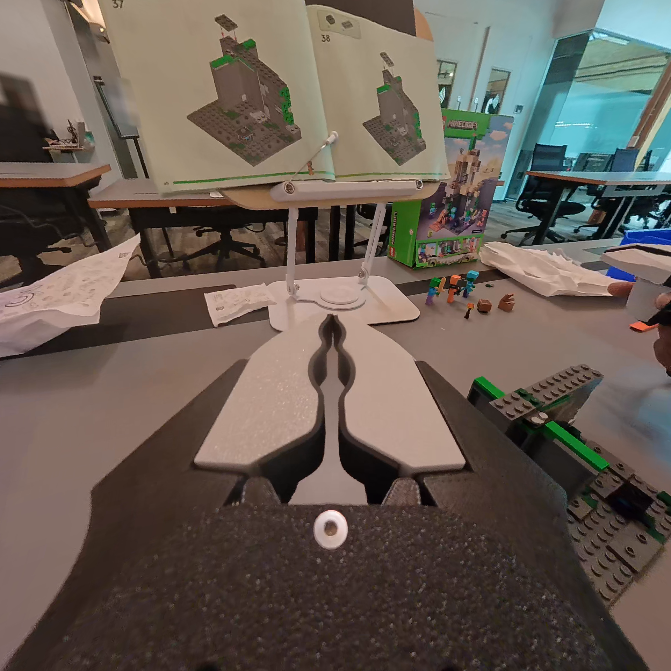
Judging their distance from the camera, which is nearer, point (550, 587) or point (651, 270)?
point (550, 587)

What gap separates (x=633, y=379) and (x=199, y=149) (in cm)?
53.3

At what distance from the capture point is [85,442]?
0.233 m

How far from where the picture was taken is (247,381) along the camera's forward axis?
0.281ft

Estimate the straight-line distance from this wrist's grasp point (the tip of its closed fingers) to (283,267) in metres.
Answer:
0.457

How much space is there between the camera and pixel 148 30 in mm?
245

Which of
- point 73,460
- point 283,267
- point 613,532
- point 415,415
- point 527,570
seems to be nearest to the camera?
point 527,570

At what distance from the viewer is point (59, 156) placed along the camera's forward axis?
2.900 metres

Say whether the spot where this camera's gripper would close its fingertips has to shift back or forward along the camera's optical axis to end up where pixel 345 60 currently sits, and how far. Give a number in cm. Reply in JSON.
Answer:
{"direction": "forward", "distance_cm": 18.0}

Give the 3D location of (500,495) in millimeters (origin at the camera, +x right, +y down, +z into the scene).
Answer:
(34, 33, 58)

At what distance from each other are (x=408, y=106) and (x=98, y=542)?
1.610 feet

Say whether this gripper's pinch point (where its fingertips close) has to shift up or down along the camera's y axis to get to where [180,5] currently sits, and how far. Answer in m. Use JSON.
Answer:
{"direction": "up", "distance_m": 0.282}

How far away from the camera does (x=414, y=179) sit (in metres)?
0.383

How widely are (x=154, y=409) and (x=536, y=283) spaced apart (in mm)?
605

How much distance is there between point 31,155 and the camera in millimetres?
1915

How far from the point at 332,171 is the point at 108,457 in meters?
0.351

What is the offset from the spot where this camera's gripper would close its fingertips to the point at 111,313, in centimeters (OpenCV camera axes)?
(-31.7, -2.2, 25.7)

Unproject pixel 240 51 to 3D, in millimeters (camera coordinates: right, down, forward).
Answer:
(-90, -271, 269)

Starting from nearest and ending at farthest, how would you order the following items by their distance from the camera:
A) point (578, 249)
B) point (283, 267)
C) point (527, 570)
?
point (527, 570), point (283, 267), point (578, 249)

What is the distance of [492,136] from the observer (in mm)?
522

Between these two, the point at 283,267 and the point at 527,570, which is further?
the point at 283,267

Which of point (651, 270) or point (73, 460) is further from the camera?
point (651, 270)

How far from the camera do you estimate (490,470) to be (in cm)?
6.3

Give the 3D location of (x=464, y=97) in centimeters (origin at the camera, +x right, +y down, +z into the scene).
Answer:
(206.0, -378.4, 447.9)

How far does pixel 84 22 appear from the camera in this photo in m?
3.873

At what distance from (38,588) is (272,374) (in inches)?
8.19

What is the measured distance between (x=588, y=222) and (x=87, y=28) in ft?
24.646
